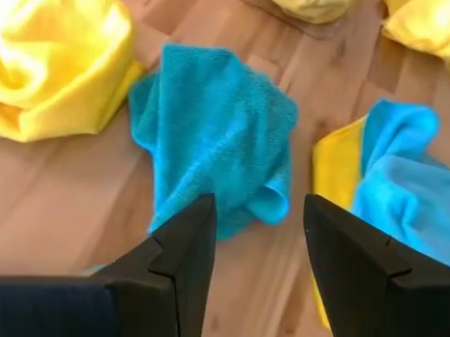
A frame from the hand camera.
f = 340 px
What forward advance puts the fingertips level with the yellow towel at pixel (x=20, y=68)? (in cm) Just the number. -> 19.3
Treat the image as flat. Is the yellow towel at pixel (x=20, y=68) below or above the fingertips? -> Above.
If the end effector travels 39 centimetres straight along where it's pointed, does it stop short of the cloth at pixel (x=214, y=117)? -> Nope.
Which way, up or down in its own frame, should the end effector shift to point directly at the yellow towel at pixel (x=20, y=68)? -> up
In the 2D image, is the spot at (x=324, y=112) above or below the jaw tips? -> Above.
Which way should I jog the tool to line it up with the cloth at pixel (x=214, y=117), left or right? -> left
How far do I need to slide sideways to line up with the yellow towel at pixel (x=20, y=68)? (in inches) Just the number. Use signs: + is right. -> -7.6
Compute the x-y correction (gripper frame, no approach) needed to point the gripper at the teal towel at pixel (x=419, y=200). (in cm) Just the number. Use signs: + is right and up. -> [15.2, -8.3]
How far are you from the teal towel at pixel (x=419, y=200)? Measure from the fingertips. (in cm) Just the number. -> 23.8
